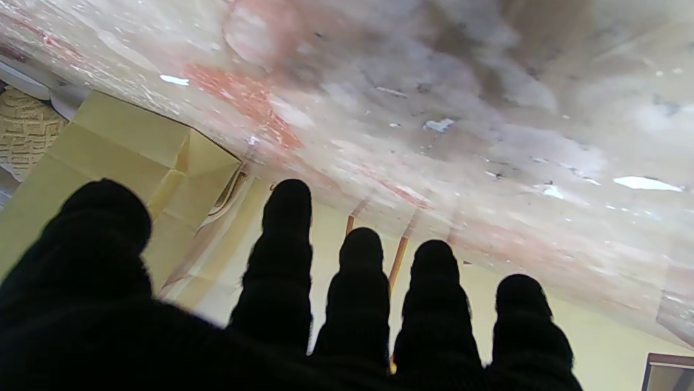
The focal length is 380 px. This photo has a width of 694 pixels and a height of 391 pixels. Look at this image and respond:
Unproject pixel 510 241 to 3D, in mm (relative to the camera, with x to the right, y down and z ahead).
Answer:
(121, 34, 284)

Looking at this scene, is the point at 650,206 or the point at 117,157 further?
the point at 117,157

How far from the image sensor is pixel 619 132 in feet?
0.351

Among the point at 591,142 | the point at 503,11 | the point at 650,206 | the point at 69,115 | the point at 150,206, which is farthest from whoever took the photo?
the point at 69,115

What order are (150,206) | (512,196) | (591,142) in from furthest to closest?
(150,206), (512,196), (591,142)

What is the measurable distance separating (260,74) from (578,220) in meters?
0.170

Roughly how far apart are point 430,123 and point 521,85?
0.159 feet

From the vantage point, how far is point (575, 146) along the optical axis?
0.123 m

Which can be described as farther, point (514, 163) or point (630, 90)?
point (514, 163)

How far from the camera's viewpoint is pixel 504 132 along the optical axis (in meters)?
0.134

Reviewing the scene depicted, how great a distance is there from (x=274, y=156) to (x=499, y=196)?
0.805 ft

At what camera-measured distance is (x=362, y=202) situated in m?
0.404

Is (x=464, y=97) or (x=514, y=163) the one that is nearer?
(x=464, y=97)

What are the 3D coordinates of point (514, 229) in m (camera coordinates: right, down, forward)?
(0.108, 0.021, 0.247)

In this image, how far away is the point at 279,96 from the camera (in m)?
0.199

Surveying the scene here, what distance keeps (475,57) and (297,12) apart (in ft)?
0.189

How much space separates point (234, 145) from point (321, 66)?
0.301 meters

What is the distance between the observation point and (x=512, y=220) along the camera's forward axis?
0.759 feet

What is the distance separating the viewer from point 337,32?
0.120 meters

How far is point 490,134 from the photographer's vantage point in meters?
0.140

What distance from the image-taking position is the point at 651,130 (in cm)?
10.1

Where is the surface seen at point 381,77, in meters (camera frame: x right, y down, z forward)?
(0.012, -0.043, 0.134)

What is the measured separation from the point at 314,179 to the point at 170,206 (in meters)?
0.204
